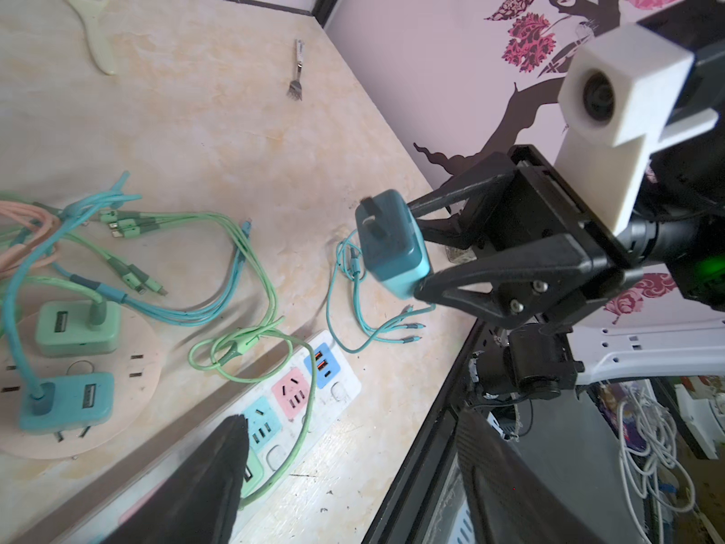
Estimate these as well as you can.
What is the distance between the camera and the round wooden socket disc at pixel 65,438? 19.7 centimetres
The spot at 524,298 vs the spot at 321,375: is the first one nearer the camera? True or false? true
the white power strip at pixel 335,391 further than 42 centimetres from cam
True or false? false
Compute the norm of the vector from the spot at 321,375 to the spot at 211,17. 55.0 centimetres
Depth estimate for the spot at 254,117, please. 44.3 centimetres
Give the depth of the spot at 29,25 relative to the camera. 29.7 centimetres
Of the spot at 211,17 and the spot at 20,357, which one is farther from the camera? the spot at 211,17
